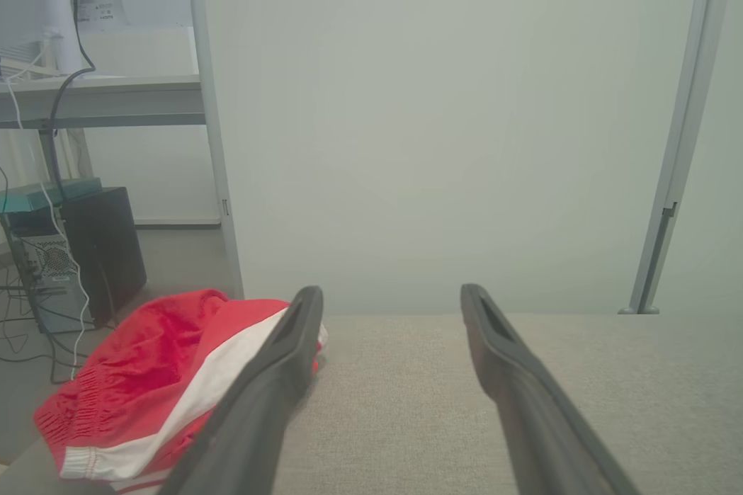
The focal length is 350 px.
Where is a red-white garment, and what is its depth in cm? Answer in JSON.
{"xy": [122, 418], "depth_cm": 22.0}
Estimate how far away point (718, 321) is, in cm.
52.0
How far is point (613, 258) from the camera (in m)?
0.821
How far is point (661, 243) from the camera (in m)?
0.811
